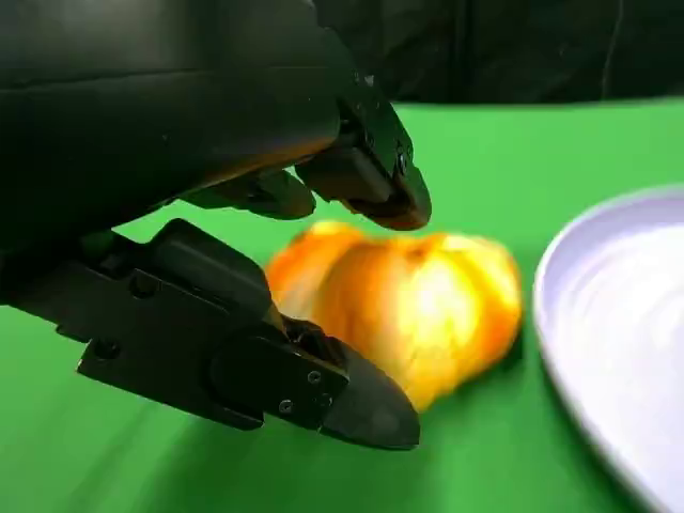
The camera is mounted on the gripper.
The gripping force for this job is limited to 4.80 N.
How far from the camera would you say pixel (530, 212) is? Answer in a sentence.
Pixel (530, 212) appears at a camera distance of 25.0 centimetres.

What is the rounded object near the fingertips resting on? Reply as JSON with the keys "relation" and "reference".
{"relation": "on", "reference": "green surface"}

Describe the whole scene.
A black robotic gripper reaches in from the left over a bright green surface. A blurry, rounded orange and yellow object lies near its fingertips, and part of a pale round dish shows at the right edge. The background at the top is dark.

Between the spot near (405, 305) and the plate near (621, 321), what's the distance? Answer in a sentence.
The straight-line distance between the spot near (405, 305) and the plate near (621, 321) is 9.7 centimetres.

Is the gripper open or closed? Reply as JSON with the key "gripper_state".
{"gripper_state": "open"}

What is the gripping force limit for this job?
4.80 N

